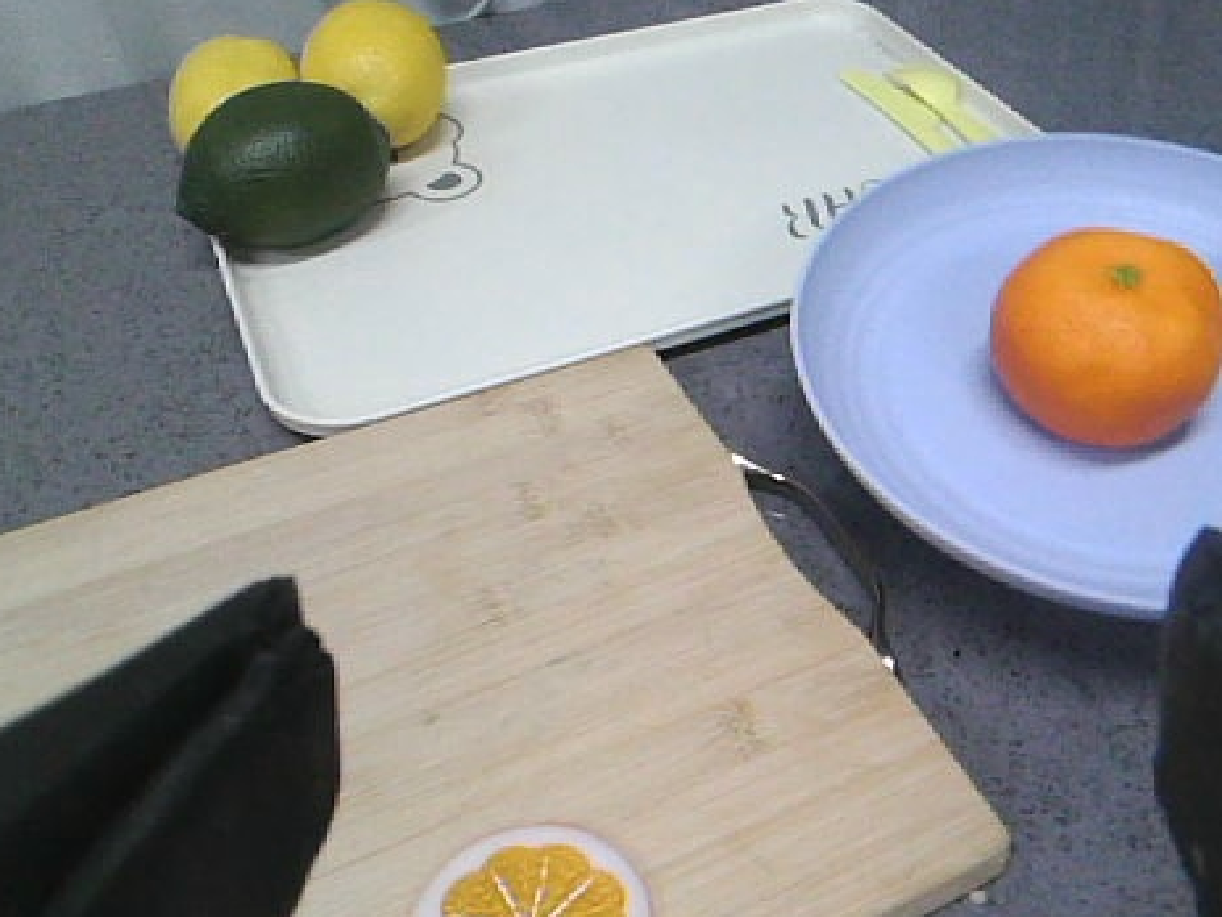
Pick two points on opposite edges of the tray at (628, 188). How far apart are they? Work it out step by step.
Real size ≈ 32.6 cm
Edges: (228, 291), (889, 121)
Size in pixels = √((889 - 228)² + (291 - 121)²) = 683 px
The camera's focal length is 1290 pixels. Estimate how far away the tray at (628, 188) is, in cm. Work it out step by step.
Distance from the camera = focal length × real size / size in pixels = 1290 × 32.6 / 683 = 61.6 cm
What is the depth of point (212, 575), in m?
0.40
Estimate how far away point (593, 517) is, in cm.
42.7
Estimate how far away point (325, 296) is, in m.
0.54
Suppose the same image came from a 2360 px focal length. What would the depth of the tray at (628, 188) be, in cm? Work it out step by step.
Distance from the camera = focal length × real size / size in pixels = 2360 × 32.6 / 683 = 112.6 cm
